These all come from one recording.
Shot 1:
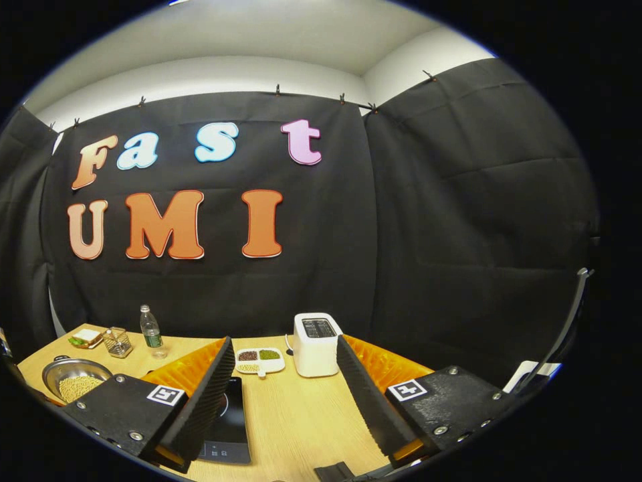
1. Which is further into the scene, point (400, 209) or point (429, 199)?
point (400, 209)
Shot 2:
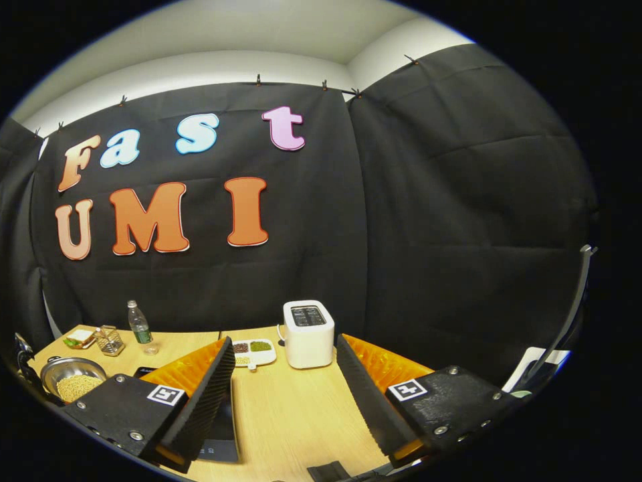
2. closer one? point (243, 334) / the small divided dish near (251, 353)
small divided dish near (251, 353)
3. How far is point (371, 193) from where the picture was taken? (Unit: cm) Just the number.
101.4
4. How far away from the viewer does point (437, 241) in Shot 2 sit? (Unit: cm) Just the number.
71.0
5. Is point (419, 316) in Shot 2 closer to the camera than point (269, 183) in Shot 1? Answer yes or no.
yes
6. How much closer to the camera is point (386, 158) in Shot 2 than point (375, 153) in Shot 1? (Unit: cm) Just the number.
17.9
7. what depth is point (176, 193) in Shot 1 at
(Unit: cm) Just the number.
72.7
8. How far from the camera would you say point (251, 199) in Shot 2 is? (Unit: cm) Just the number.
84.7
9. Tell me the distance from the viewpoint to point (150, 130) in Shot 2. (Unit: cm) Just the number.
63.0
